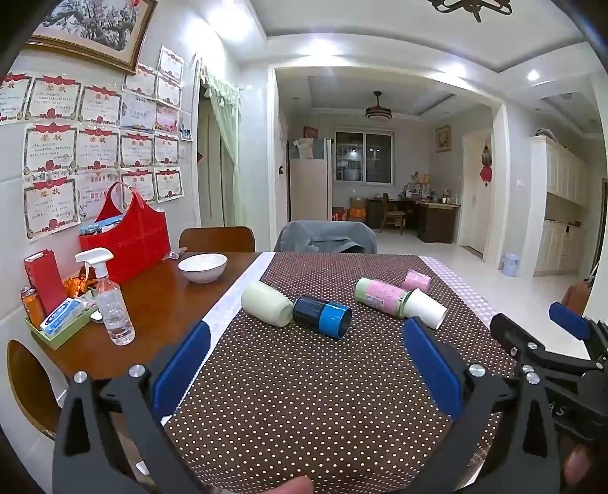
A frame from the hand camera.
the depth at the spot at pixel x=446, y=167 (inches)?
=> 149.9 in
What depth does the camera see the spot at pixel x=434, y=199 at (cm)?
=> 404.3 cm
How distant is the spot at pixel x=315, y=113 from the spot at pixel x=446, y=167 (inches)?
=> 116.0 in
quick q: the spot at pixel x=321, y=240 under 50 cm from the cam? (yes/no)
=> no
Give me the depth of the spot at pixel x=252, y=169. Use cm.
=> 237.9 cm
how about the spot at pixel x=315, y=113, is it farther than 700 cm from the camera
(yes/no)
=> no
